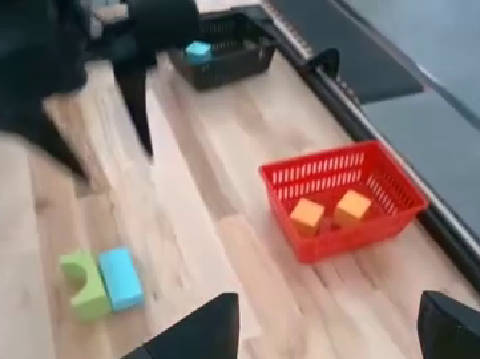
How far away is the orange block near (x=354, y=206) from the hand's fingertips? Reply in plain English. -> Distance from the fingertips to the orange block near (x=354, y=206): 37.6 centimeters.
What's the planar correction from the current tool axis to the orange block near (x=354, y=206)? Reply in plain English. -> You'd move 6.0 centimeters to the right and 8.0 centimeters down.
